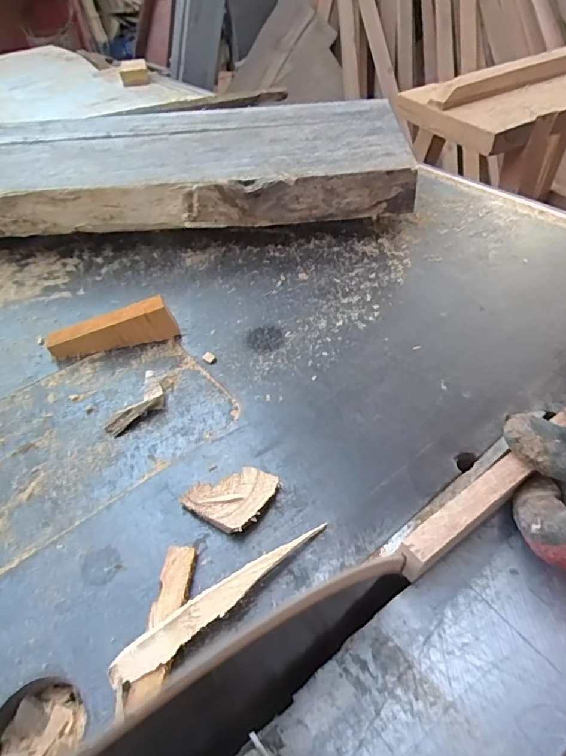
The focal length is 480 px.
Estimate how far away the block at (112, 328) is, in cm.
38.8
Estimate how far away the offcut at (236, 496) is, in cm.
28.9
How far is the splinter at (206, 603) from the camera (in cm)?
24.4
